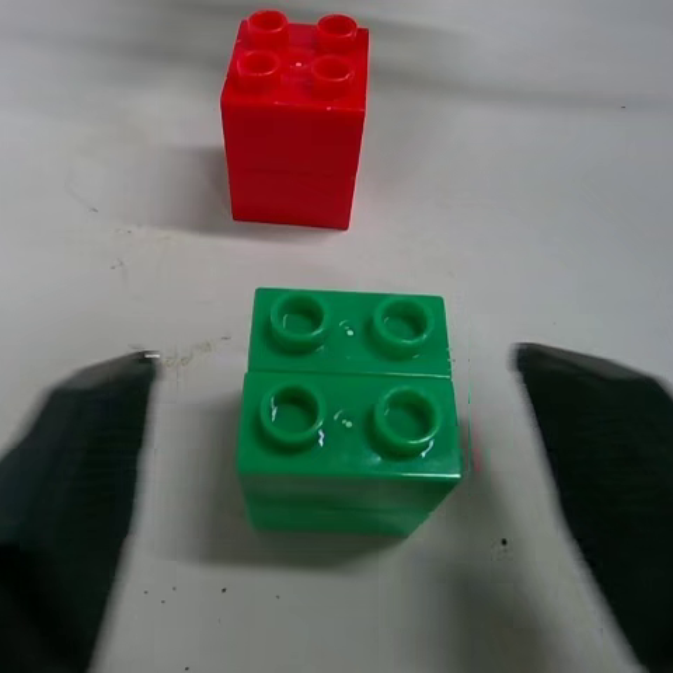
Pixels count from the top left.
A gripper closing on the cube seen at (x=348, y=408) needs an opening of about 3.2 centimetres.
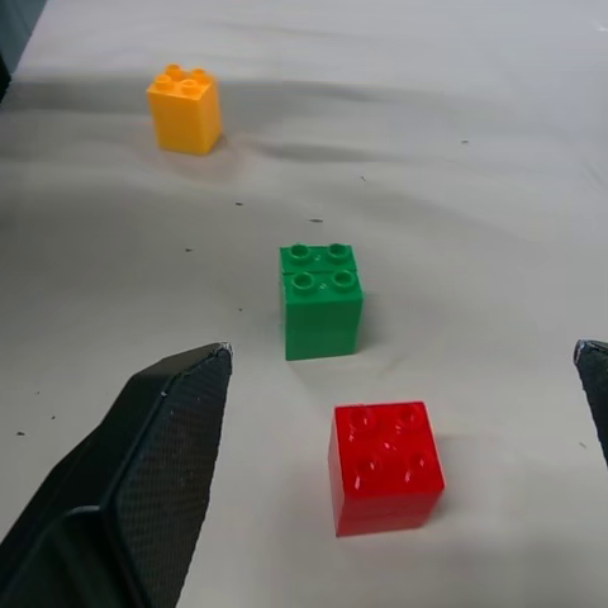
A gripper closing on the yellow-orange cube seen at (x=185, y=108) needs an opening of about 3.9 centimetres.
